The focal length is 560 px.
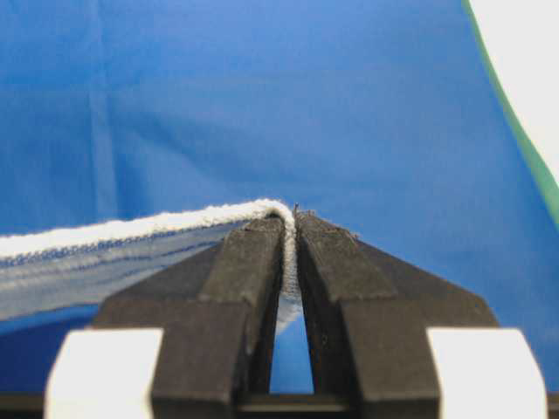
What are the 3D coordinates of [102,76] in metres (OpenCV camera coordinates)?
(-0.098, -0.076, 0.326)

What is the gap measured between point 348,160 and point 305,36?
91 mm

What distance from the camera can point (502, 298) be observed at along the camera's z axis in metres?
0.29

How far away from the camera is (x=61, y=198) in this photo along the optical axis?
0.29 m

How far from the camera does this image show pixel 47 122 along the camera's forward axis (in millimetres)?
309

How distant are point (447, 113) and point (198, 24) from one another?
0.17m

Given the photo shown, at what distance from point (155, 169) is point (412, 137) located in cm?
15.2

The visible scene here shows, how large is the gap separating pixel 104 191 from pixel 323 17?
0.18 m

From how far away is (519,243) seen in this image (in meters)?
0.31

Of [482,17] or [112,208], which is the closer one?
[112,208]

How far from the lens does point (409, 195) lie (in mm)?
316

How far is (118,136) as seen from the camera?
12.24 inches

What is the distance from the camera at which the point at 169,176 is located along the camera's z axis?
0.30 metres

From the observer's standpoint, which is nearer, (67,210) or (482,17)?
(67,210)

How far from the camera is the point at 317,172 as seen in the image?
1.037 feet

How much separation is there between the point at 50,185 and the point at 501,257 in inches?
9.75

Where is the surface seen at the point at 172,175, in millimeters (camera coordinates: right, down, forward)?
(-53, -17, 306)

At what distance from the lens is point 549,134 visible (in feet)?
1.12

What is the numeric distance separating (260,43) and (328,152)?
0.281ft

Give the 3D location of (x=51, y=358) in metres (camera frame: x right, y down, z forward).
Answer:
(-0.102, 0.071, 0.258)
